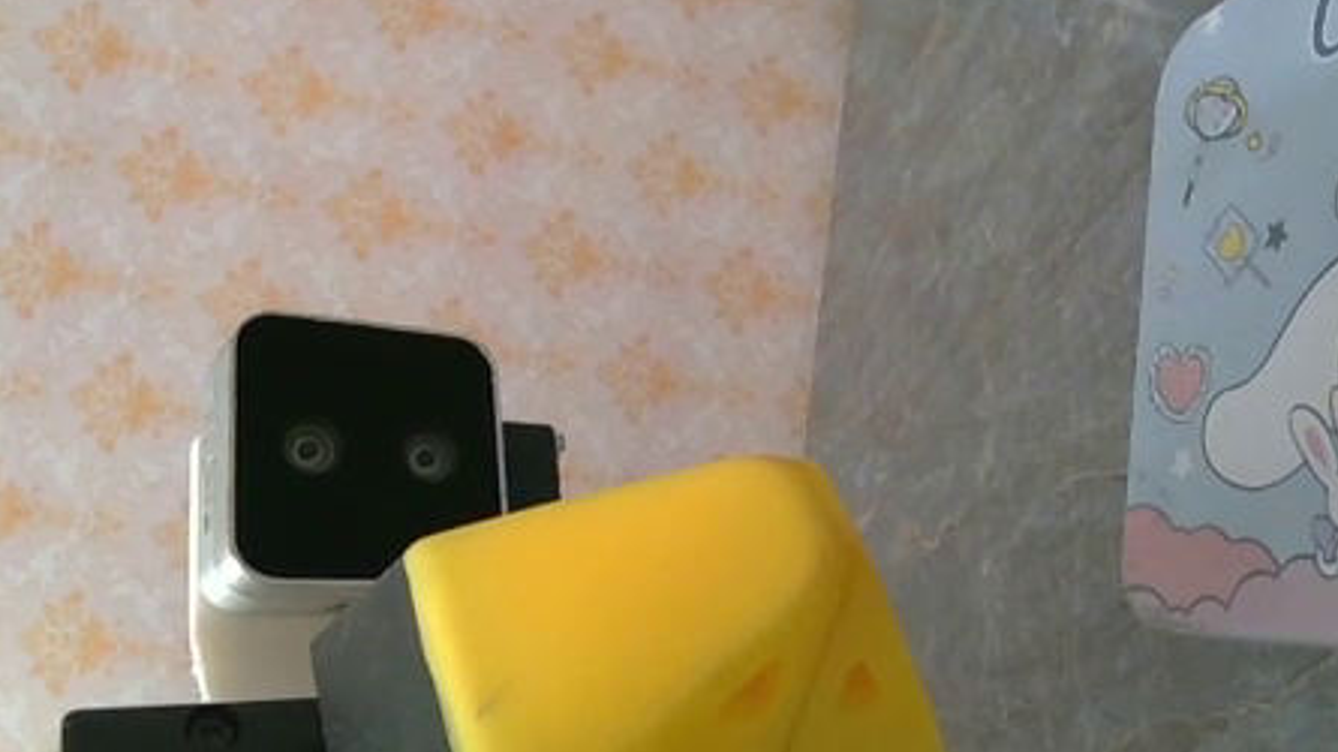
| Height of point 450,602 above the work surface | 21.3 centimetres |
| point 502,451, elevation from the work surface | 20.5 centimetres |
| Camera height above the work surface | 21.7 centimetres |
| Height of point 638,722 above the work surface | 19.8 centimetres |
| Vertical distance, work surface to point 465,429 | 21.2 centimetres |
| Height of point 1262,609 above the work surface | 7.5 centimetres |
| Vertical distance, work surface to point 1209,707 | 0.0 centimetres |
